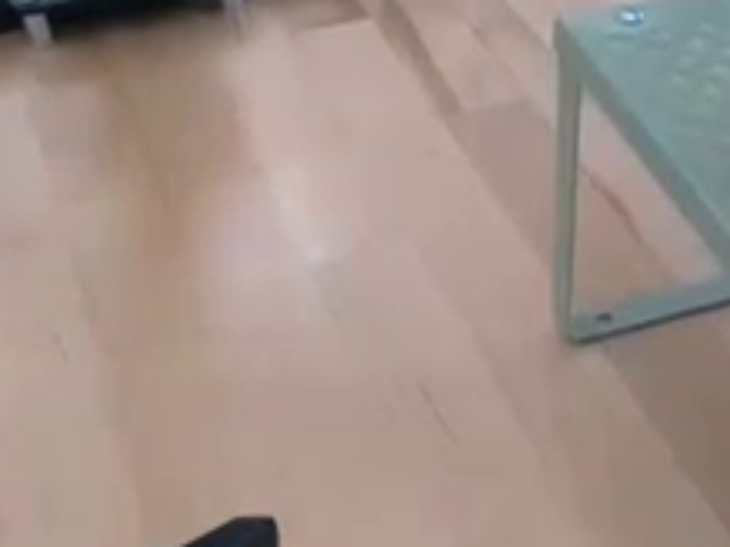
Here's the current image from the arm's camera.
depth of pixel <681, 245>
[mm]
478
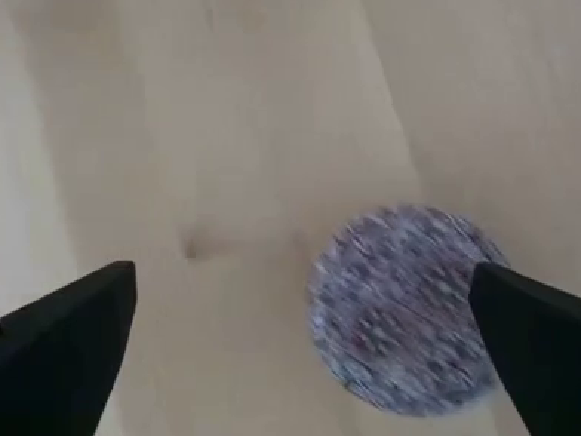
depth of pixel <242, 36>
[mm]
186
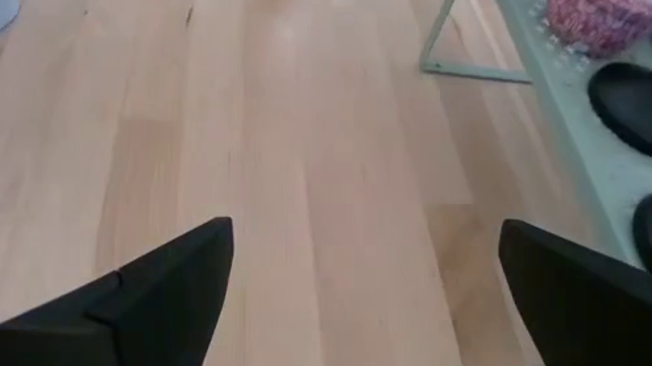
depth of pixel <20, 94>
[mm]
320
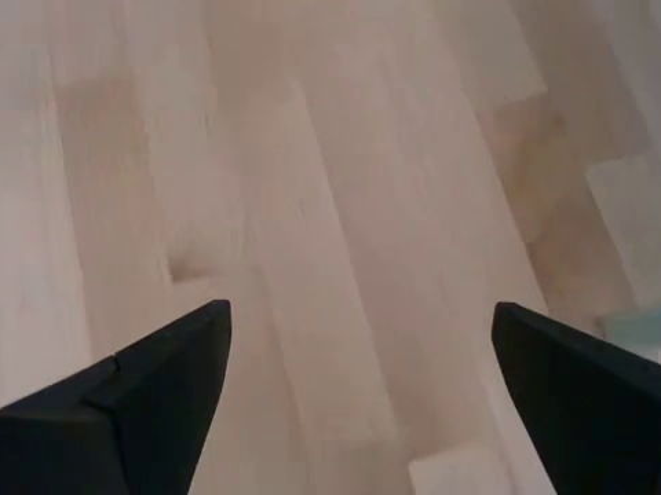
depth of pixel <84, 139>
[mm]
252
